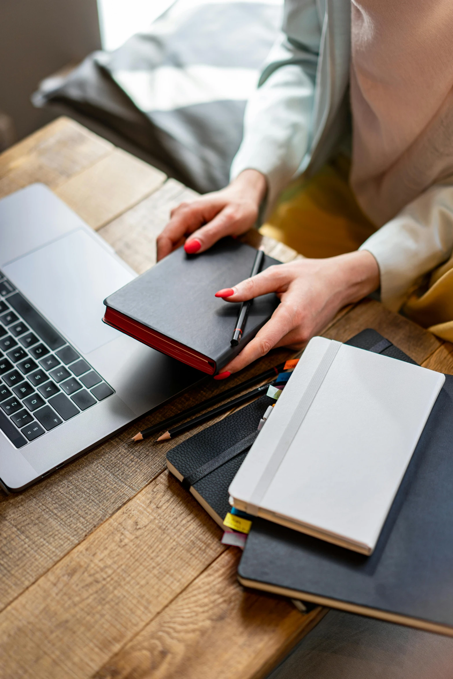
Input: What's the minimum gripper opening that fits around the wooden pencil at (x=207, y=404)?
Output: 0.7 centimeters
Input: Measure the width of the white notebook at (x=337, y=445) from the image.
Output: 12.7 centimeters
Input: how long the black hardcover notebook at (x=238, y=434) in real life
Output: 22.7 centimeters
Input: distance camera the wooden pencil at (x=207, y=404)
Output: 70.8 centimeters
